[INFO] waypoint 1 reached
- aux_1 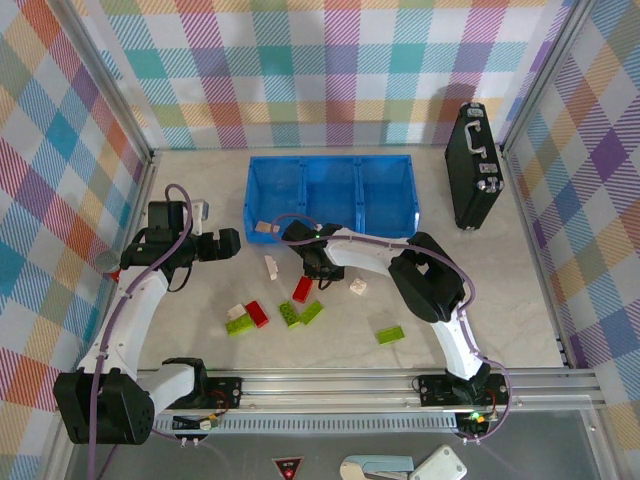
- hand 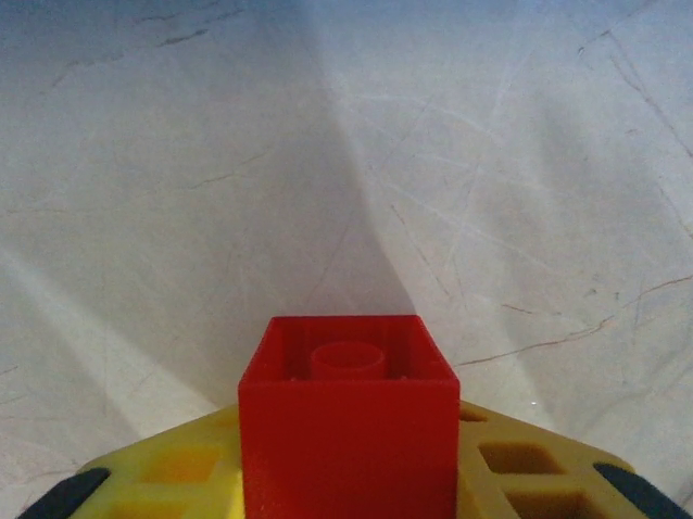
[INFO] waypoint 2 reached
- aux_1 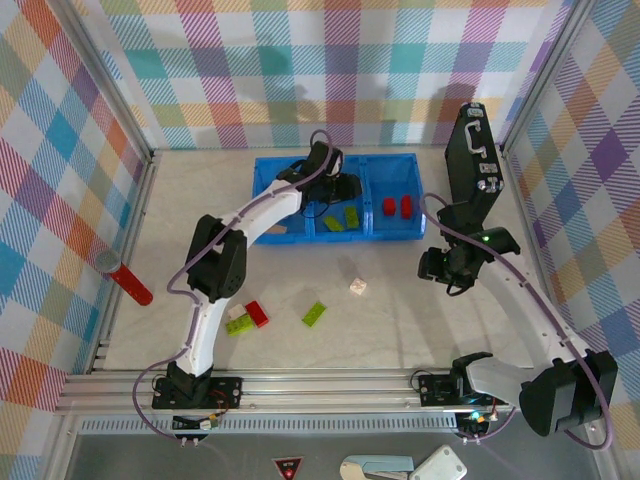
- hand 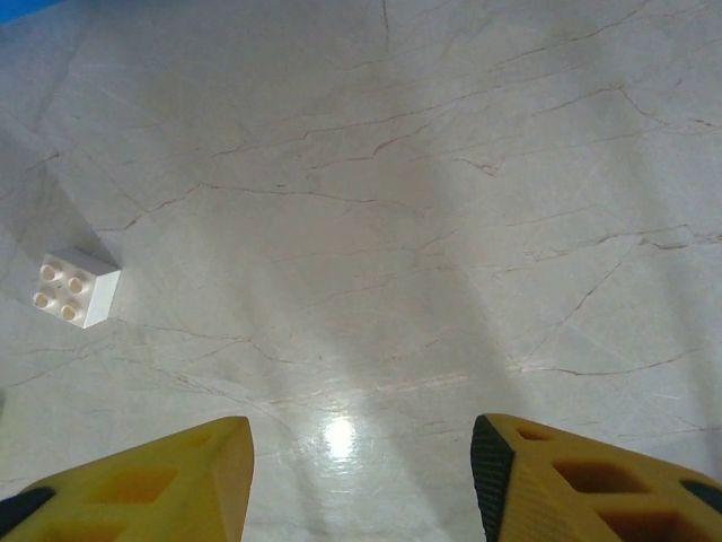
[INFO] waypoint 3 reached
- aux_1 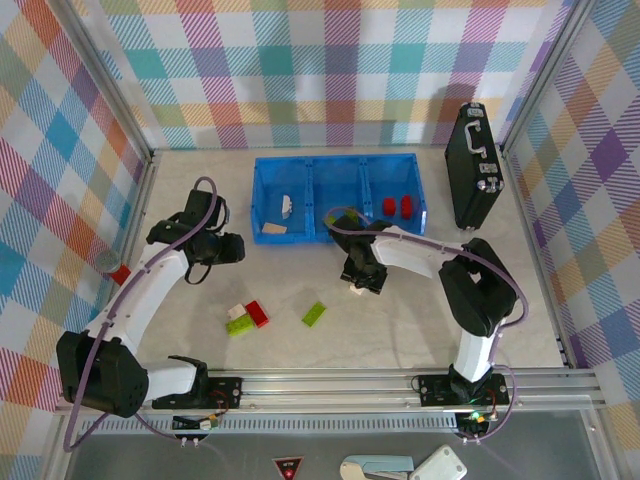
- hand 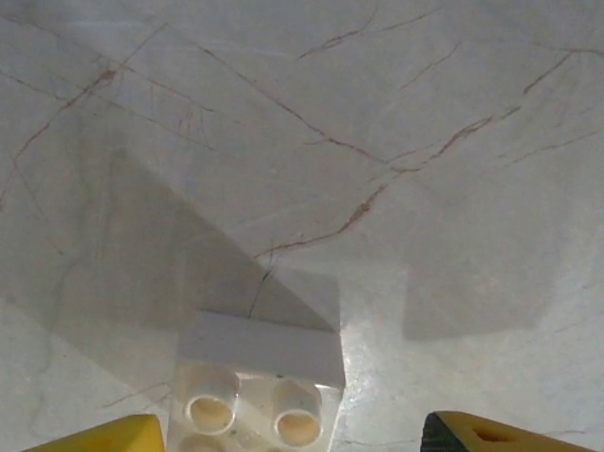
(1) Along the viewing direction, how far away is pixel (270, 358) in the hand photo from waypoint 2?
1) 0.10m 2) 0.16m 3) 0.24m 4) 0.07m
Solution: 3
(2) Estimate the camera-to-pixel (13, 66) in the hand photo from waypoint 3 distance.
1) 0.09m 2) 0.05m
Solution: 1
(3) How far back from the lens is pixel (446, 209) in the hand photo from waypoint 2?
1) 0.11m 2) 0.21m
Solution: 2
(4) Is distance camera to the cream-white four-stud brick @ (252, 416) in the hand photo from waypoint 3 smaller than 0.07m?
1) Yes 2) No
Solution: 2
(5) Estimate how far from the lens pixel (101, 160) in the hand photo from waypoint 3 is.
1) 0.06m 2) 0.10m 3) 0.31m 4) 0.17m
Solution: 2
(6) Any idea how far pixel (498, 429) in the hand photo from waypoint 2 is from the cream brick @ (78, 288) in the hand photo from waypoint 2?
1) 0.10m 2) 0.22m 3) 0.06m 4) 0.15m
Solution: 2
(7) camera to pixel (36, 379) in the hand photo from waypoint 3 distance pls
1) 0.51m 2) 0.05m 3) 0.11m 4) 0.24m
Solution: 3
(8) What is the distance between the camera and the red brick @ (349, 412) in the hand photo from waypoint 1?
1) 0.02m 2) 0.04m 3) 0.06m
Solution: 3
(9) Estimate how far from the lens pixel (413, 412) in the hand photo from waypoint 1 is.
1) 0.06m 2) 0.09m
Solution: 1
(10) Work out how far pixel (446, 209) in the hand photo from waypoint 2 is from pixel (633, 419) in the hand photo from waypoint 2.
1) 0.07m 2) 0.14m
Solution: 2
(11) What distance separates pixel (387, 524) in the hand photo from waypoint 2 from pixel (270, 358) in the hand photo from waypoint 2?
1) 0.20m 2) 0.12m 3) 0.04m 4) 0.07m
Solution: 2
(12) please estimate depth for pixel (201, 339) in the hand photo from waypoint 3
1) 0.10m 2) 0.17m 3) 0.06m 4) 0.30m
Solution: 1
